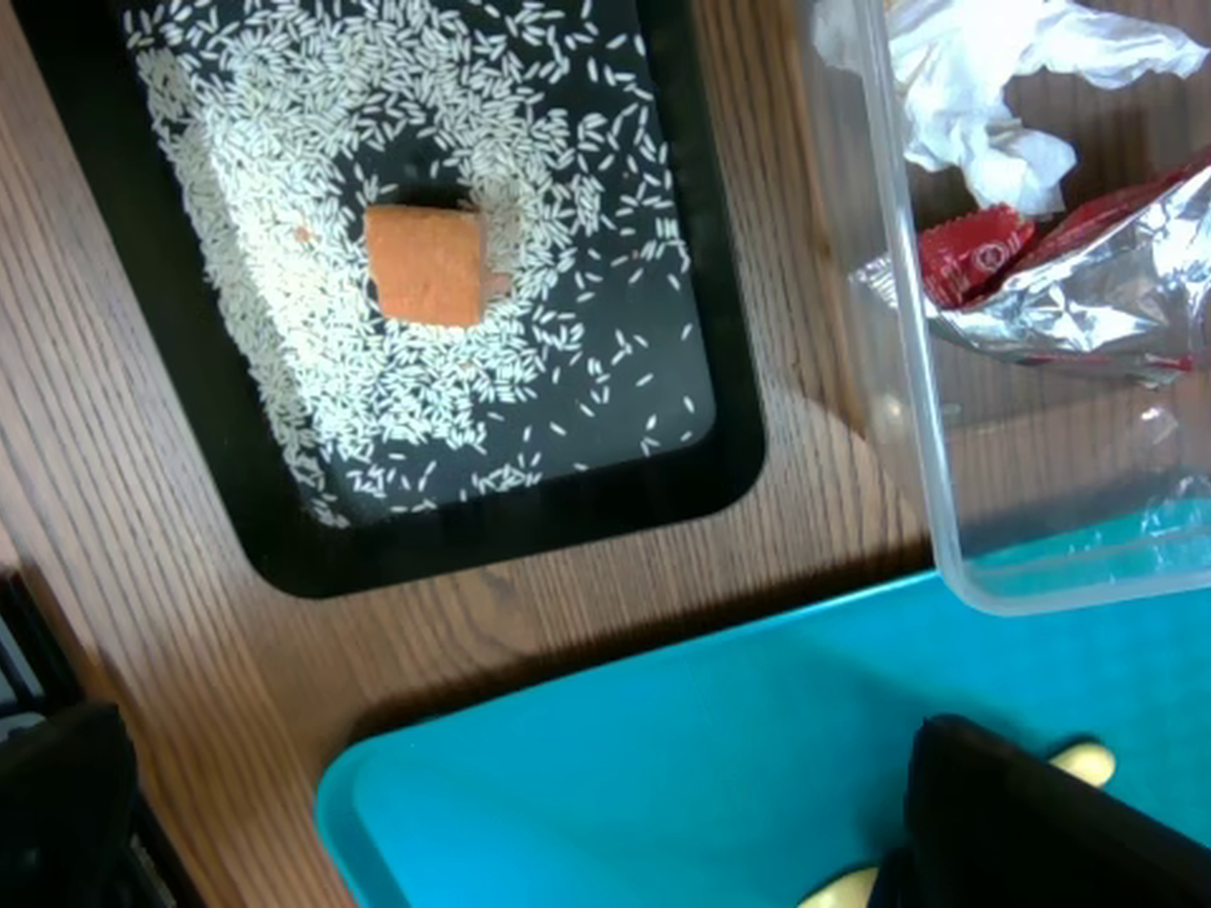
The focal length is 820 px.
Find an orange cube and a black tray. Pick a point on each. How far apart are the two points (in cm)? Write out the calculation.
Orange cube: pixel (427, 240), depth ≈ 26.4 cm
Black tray: pixel (589, 505), depth ≈ 30.9 cm
Difference across the image ≈ 10.4 cm
Depth difference = 30.9 - 26.4 = 4.5 cm
Total distance = sqrt(difference across the image^2 + depth difference^2) = sqrt(10.4^2 + 4.5^2) = 11.3 cm
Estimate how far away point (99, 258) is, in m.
0.299
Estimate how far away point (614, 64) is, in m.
0.265
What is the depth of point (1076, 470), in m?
0.310
